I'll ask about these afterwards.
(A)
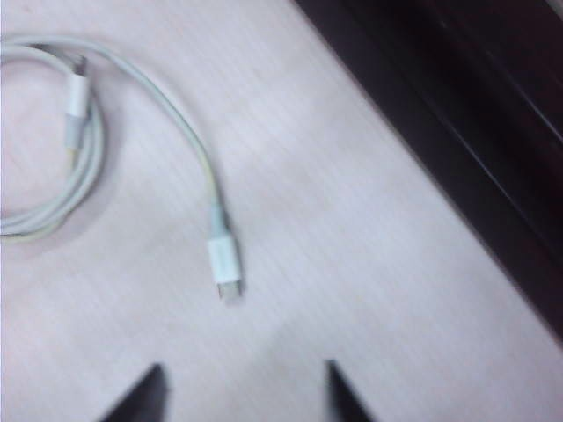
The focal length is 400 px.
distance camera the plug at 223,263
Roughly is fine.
About 150 millimetres.
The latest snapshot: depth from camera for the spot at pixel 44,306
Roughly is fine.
About 157 millimetres.
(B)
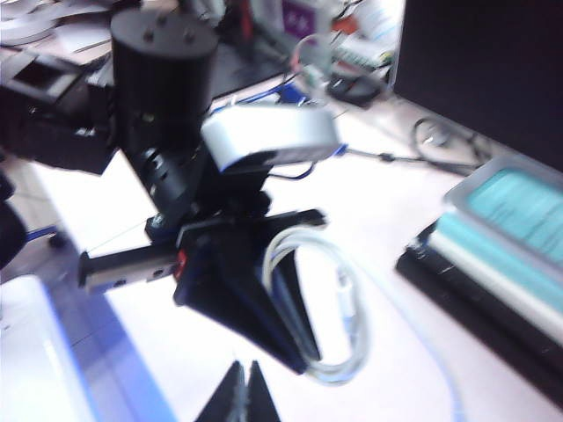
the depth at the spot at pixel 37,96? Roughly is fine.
About 245 millimetres.
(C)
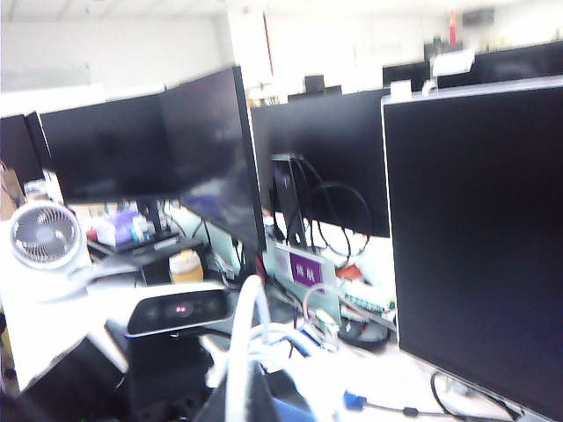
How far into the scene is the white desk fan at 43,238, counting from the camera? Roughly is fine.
About 1254 millimetres.
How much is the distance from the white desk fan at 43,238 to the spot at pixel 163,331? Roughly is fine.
About 1228 millimetres.
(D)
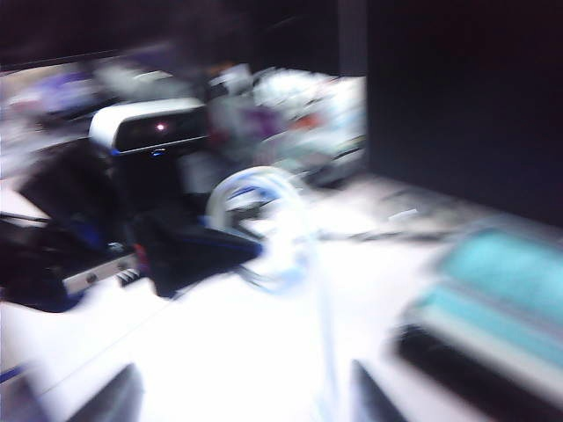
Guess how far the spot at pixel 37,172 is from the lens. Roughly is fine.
About 292 millimetres.
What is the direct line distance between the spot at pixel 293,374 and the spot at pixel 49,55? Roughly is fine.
About 1170 millimetres.
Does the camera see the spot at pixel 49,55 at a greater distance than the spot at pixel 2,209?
Yes.
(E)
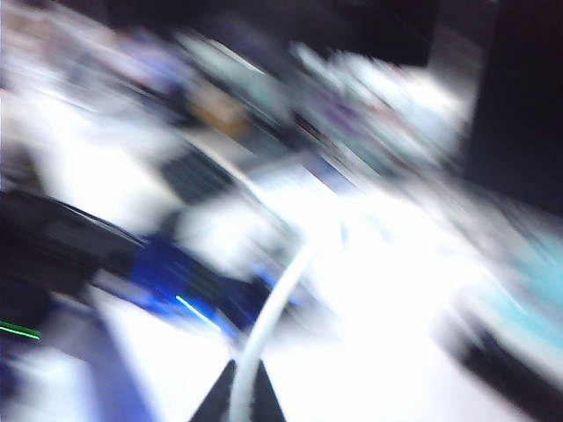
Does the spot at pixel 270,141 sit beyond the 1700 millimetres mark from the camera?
No.
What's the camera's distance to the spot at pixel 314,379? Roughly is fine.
About 502 millimetres.
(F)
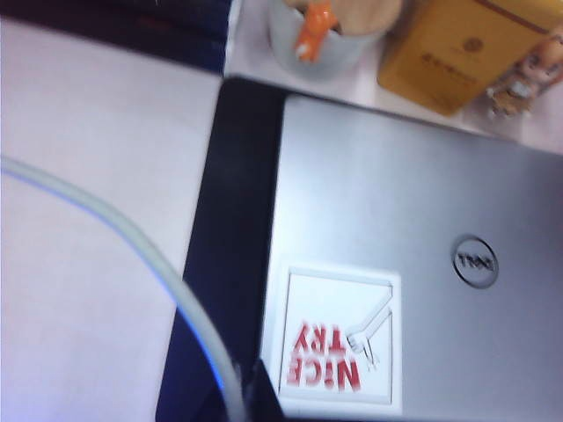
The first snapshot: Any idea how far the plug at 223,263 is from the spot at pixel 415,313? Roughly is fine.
About 73 millimetres.
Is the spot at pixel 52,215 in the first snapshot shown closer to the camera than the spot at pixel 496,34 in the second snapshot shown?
Yes.
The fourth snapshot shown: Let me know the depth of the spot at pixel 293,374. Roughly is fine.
About 508 millimetres.
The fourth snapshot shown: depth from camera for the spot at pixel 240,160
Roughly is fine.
About 1007 millimetres.
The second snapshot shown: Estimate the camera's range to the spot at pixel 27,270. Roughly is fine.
About 1530 millimetres.
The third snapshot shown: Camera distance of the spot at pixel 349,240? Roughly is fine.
About 981 millimetres.
